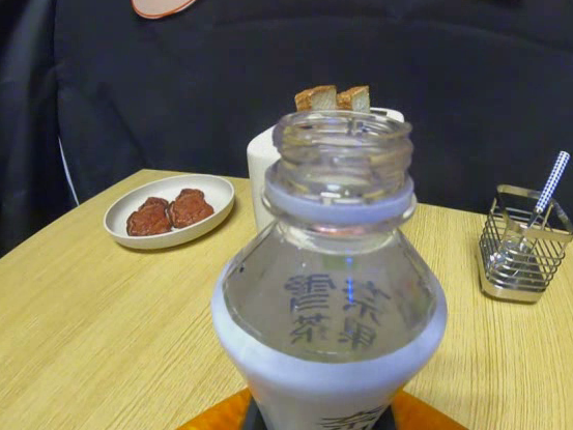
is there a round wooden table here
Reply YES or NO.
YES

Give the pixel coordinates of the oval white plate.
(170, 211)

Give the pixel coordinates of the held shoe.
held shoe not visible

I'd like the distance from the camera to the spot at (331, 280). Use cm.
about 7.0 centimeters

